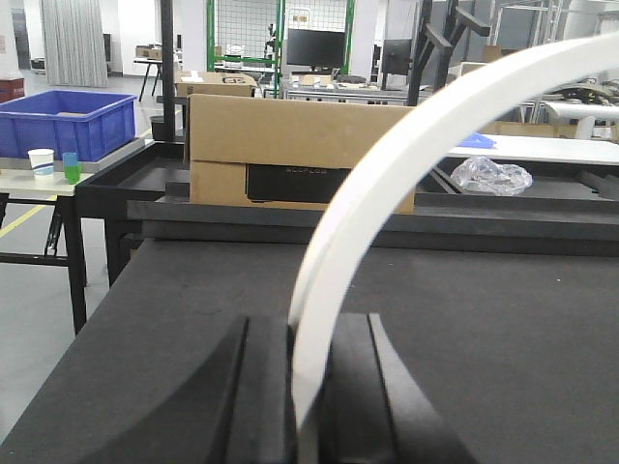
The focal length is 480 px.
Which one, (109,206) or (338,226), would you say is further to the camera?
(109,206)

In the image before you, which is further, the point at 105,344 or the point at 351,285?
the point at 351,285

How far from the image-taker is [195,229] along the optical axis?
0.981 meters

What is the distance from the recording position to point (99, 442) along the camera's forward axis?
497 millimetres

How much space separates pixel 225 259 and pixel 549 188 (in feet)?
4.593

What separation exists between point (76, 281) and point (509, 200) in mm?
1292

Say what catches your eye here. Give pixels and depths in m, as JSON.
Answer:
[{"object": "PVC pipe", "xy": [338, 241], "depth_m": 0.091}, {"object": "blue bin", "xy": [67, 119], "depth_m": 1.431}, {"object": "black label", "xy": [309, 182], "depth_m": 0.983}, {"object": "cardboard box", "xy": [280, 130], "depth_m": 0.948}, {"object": "worktop", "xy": [503, 318], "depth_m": 0.785}, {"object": "crumpled plastic bag", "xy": [492, 176], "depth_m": 1.727}]

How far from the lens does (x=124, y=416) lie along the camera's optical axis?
0.542 metres

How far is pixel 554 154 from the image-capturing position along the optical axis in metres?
2.233

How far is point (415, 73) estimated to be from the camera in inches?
73.00

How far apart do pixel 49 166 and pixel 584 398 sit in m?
1.393

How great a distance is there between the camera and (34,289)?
220.3 centimetres

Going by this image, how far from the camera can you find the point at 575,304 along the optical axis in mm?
839

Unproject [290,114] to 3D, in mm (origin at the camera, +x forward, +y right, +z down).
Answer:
(942, -15, -190)

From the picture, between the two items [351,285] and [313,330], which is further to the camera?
[351,285]

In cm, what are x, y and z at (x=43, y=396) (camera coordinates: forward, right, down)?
(56.1, -29.7, 21.7)

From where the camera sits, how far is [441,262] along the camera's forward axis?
3.176 feet

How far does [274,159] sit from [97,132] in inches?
32.45
